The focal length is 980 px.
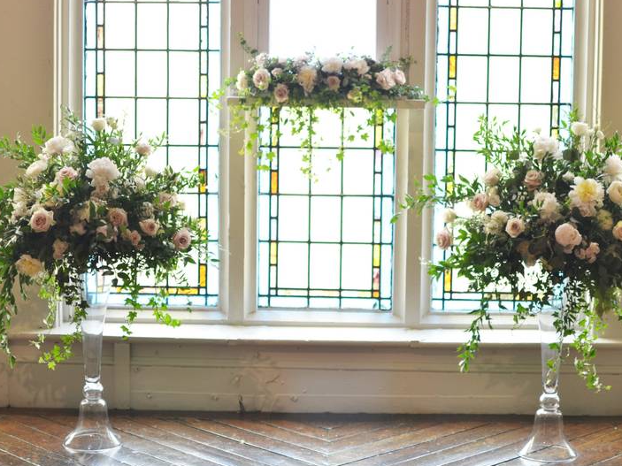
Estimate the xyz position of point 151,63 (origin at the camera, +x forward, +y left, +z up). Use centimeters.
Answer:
(495, 80, 86)

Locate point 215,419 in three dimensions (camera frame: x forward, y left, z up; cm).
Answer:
(467, 45, -88)

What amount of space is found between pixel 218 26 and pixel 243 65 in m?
0.28

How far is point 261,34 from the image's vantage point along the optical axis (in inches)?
190

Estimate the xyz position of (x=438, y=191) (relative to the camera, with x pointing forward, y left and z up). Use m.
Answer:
(4.92, -0.64, 0.21)

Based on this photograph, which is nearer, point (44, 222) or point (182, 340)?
point (44, 222)

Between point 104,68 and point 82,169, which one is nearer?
point 82,169

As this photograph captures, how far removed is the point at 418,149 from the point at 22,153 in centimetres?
188

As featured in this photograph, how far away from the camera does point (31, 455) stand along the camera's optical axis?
13.4 ft

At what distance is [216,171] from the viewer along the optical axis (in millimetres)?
4974

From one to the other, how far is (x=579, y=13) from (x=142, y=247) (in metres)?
2.45

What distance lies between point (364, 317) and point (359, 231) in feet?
1.45

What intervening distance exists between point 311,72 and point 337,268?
106 cm

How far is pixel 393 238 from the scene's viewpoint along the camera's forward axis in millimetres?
4959

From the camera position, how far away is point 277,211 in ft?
16.3

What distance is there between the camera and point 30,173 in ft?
12.9

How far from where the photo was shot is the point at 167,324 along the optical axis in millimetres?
4136

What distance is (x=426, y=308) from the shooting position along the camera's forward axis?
16.3 feet

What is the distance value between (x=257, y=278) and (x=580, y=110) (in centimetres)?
182

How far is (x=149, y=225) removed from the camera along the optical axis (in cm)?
390

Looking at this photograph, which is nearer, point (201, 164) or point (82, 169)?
point (82, 169)
